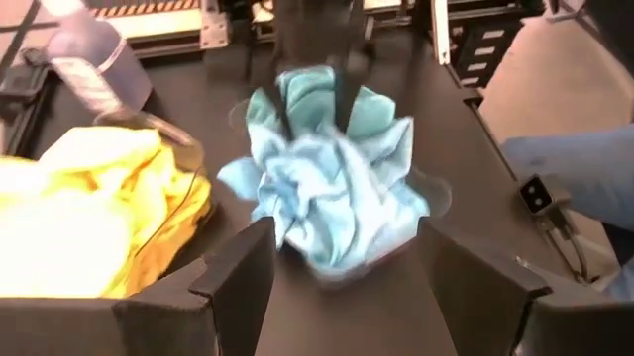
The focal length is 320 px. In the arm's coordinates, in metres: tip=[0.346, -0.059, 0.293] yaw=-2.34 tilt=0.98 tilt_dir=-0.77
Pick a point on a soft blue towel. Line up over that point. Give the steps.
Soft blue towel: at (322, 179)
Going straight down, the gripper lands: below the picture
Offset right in the picture ≈ -0.008 m
Offset up in the picture ≈ 0.130 m
Picture right, in the arm's axes = (cos(yaw), sin(yaw)) = (cos(-2.34), sin(-2.34)) = (-0.696, -0.718)
Picture up, in the arm's axes = (-sin(yaw), cos(yaw)) = (0.718, -0.696)
Move = offset right × picture right + offset up × picture up = -0.008 × (-0.696, -0.718) + 0.130 × (0.718, -0.696) = (0.099, -0.085) m
Target = tip + move = (0.346, -0.059) + (0.099, -0.085) = (0.445, -0.144) m
Length of the move = √(0.099² + (-0.085)²) = 0.130 m
Lined up before moving (within 0.02 m)? 0.130 ≥ 0.02, so no
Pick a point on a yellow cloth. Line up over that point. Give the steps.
Yellow cloth: at (102, 206)
Going straight down, the gripper lands: below the picture
Offset right in the picture ≈ -0.207 m
Offset up in the picture ≈ 0.103 m
Picture right, in the arm's axes = (cos(yaw), sin(yaw)) = (cos(-2.34), sin(-2.34)) = (-0.696, -0.718)
Picture up, in the arm's axes = (-sin(yaw), cos(yaw)) = (0.718, -0.696)
Move = offset right × picture right + offset up × picture up = -0.207 × (-0.696, -0.718) + 0.103 × (0.718, -0.696) = (0.218, 0.077) m
Target = tip + move = (0.346, -0.059) + (0.218, 0.077) = (0.564, 0.018) m
Length of the move = √(0.218² + 0.077²) = 0.231 m
Lined up before moving (within 0.02 m)? 0.231 ≥ 0.02, so no
